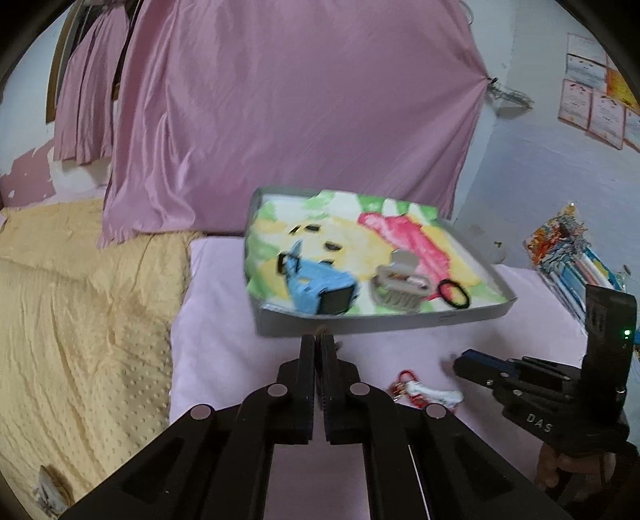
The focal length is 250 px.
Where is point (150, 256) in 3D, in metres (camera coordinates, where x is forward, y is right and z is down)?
(0.554, -0.448, -0.062)

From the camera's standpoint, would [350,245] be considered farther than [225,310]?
Yes

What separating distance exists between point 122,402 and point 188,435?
403 mm

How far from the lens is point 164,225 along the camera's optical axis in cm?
60.7

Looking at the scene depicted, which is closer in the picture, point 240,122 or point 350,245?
point 350,245

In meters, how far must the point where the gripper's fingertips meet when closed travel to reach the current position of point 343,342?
0.083

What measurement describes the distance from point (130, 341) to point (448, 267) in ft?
1.941

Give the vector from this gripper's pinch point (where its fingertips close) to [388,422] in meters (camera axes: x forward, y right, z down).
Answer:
(-0.074, 0.020, 0.004)

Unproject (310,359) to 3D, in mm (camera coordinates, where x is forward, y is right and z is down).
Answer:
(95, -3, 32)

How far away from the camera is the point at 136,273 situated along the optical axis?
1.699 feet

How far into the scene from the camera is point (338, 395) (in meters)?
0.071

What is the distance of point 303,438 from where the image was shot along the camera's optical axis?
6.2 cm

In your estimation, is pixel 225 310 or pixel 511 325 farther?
pixel 511 325

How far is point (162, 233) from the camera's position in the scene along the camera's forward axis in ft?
1.995

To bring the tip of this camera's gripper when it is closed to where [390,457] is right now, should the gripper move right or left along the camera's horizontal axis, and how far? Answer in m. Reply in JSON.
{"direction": "right", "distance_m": 0.017}

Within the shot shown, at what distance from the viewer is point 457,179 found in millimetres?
1089

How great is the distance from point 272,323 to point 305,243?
5.88 inches

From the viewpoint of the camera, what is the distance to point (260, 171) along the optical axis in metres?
0.848

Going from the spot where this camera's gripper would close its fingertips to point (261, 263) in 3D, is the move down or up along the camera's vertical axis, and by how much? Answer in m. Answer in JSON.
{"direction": "up", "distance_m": 0.050}

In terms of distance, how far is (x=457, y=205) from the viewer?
51.75 inches

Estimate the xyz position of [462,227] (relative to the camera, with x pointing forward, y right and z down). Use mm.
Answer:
(1350, 933, -328)

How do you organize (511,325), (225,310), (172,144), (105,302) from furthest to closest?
(172,144) > (105,302) > (511,325) > (225,310)

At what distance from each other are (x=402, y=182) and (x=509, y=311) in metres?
0.866

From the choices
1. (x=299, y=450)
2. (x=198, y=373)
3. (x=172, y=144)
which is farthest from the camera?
(x=172, y=144)

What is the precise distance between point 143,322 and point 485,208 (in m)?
1.630

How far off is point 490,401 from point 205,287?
30.7 centimetres

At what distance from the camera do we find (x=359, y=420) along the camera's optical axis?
0.065 metres
